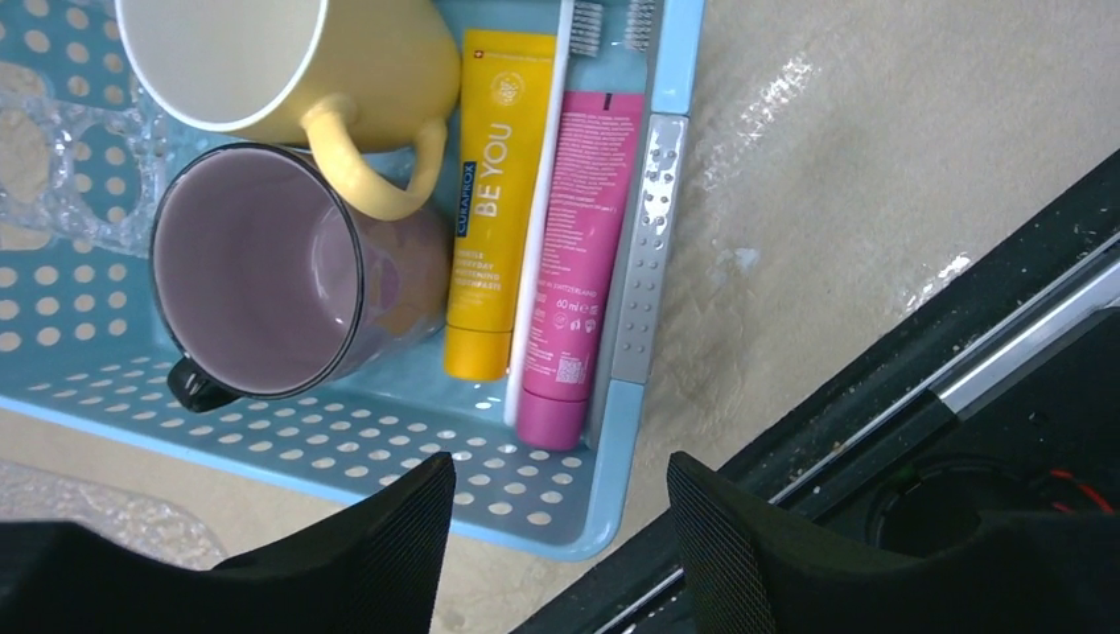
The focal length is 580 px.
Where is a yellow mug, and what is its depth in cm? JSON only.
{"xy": [324, 75], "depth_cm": 16.6}
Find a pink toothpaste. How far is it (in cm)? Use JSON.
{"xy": [600, 118], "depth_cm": 23.6}
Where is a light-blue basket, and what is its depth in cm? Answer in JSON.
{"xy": [328, 443], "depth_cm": 23.7}
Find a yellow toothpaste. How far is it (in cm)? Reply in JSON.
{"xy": [507, 58], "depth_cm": 24.0}
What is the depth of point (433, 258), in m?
0.236
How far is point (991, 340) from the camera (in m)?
0.228
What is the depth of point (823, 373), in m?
0.241
